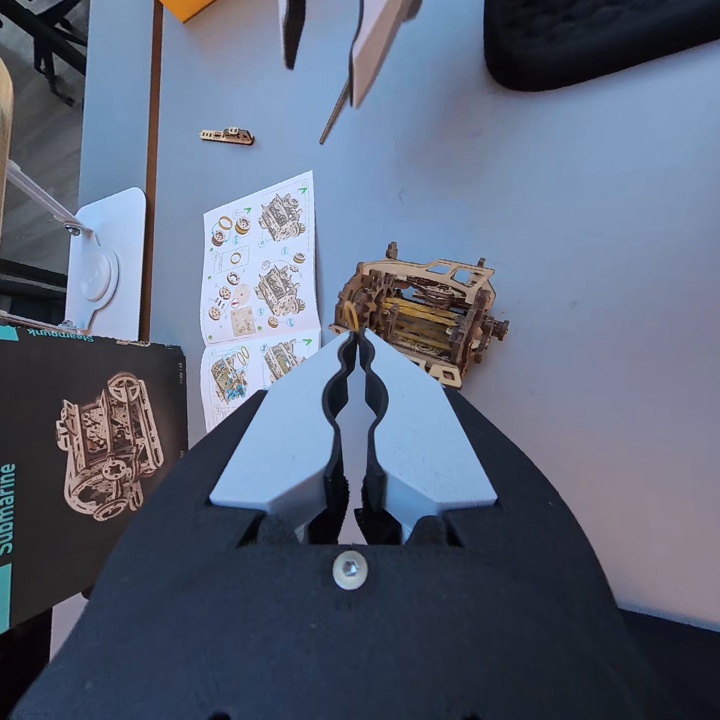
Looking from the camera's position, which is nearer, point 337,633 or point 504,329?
point 337,633

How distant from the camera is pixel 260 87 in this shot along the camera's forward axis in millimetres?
317

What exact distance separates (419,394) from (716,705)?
0.727 feet

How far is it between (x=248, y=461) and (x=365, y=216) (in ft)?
0.79

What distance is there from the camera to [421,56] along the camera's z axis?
249 mm

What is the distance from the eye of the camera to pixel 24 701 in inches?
1.63

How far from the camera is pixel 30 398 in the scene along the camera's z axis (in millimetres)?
215

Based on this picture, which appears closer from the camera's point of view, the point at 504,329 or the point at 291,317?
the point at 504,329

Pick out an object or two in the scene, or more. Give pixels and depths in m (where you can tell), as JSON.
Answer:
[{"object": "small wooden strip", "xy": [227, 136], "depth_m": 0.323}, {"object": "open instruction booklet", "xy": [265, 272], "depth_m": 0.291}, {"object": "black cushion", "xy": [584, 39], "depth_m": 0.186}, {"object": "wooden model", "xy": [420, 311], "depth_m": 0.173}, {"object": "yellow rubber band", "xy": [350, 313]}, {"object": "black box", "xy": [89, 448], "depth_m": 0.243}]

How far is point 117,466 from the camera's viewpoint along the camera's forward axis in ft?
0.85

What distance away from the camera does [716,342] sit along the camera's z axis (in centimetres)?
16.8

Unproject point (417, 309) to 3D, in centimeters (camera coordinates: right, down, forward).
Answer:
(3.3, -2.9, 17.4)

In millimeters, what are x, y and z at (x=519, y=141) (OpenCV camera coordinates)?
(113, -155, 215)

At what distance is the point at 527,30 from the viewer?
20.0 cm

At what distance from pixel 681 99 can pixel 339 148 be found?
0.23 metres

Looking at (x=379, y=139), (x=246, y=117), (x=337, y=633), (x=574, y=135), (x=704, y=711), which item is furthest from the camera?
(x=246, y=117)

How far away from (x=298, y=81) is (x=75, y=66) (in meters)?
2.47

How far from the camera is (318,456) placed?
74mm
